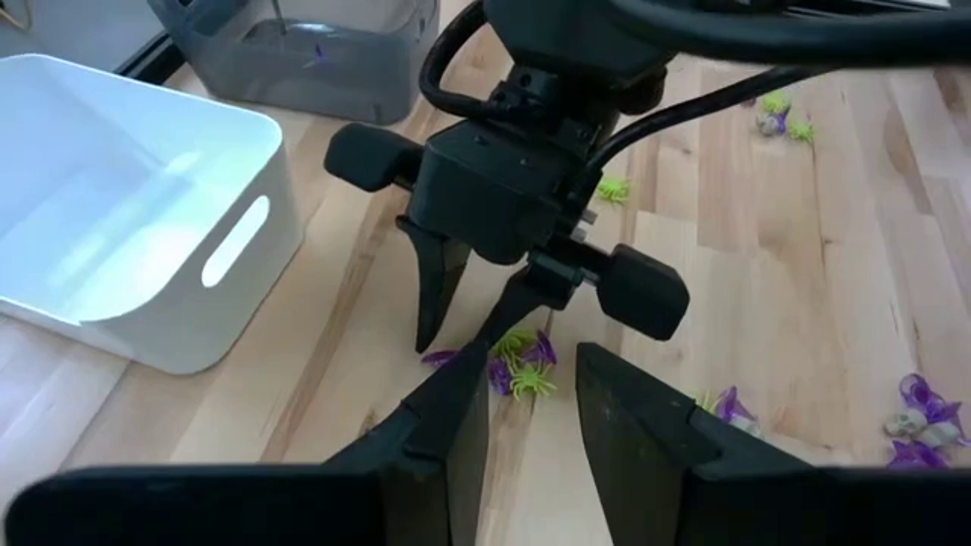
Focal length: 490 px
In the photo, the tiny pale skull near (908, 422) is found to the right of the gripper.
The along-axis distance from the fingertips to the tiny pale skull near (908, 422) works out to 13.3 cm.
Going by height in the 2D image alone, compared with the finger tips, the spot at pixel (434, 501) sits lower.
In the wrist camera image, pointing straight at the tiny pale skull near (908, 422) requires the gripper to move down.
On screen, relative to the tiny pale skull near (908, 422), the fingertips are higher.
